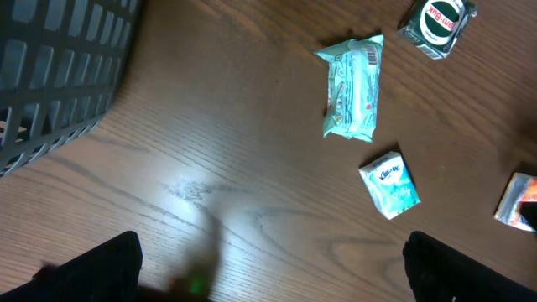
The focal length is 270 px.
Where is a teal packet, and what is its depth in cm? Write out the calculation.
Location: (353, 57)
Opposite edges: (341, 135), (350, 39)
Span in pixels = √((350 - 341)² + (135 - 39)²) = 96 px
Actual span ≈ 10.9 cm
Depth = focal length · actual span / span in pixels = 270 · 10.9 / 96 = 30.7 cm
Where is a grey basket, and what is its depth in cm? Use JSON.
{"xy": [65, 37], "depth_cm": 16.9}
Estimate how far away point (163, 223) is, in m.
0.363
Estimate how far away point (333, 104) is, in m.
0.321
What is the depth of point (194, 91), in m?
0.328
